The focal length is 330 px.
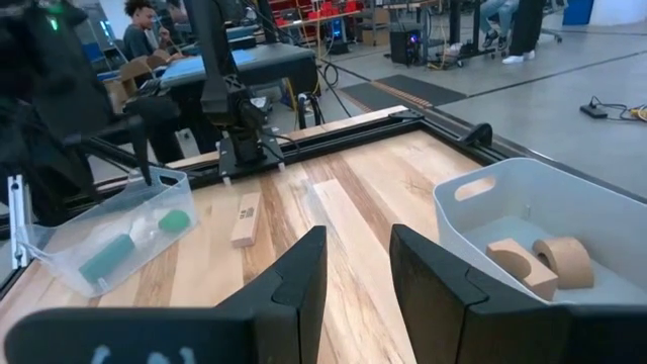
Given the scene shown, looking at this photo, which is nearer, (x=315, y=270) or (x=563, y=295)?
(x=315, y=270)

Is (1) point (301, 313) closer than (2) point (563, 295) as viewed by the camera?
Yes

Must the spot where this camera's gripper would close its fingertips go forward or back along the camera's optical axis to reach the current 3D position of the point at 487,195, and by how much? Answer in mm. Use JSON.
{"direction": "forward", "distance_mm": 281}

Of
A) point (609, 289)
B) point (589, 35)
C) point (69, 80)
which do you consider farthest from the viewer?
point (589, 35)

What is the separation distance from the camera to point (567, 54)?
411.7 centimetres

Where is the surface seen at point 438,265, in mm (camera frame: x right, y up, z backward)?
(26, -19, -76)

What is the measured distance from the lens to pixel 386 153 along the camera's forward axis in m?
0.633

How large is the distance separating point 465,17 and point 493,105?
2.337m

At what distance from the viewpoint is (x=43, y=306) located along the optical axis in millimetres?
406

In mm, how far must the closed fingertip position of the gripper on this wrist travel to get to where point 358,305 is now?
253

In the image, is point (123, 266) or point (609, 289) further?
point (123, 266)

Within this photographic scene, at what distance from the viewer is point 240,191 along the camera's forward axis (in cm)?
59.1

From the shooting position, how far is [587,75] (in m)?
3.357

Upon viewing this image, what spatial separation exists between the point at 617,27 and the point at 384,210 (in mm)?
6523

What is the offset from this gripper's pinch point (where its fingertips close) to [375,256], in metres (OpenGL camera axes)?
(0.048, -0.070, -0.287)

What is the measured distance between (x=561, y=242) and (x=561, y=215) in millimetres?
50

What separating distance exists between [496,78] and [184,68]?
3.711 metres

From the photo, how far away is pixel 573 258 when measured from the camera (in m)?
0.311

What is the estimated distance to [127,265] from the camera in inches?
16.86

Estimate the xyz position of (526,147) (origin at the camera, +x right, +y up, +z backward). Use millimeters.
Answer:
(1408, 253, -2302)

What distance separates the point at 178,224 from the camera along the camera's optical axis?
490 mm

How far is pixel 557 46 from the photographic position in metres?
4.528

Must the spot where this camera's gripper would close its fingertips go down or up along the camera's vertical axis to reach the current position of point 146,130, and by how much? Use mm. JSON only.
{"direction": "up", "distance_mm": 86}

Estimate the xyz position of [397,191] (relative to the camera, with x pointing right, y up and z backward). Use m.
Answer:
(0.110, -0.013, -0.510)

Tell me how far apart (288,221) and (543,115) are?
116.95 inches

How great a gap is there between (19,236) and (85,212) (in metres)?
0.088

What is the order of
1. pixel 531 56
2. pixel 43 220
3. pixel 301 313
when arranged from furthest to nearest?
pixel 531 56 → pixel 43 220 → pixel 301 313
